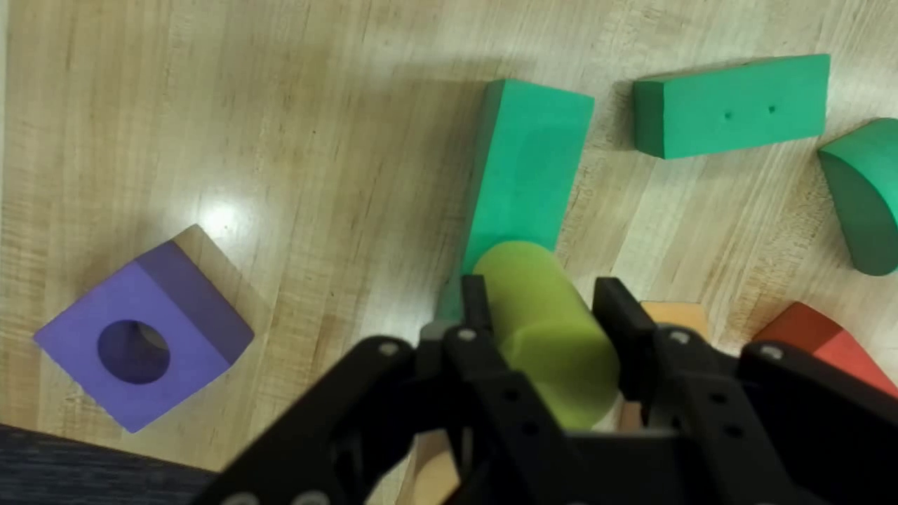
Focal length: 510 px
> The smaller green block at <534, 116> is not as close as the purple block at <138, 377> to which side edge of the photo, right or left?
left
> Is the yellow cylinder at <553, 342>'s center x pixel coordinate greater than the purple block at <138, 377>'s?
yes
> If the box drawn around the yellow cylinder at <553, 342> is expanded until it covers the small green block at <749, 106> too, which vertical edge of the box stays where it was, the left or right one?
left
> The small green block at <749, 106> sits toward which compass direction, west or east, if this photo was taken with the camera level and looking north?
east
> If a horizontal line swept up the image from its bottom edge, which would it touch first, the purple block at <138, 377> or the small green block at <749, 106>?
the purple block
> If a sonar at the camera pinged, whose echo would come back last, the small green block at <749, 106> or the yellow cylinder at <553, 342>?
the small green block
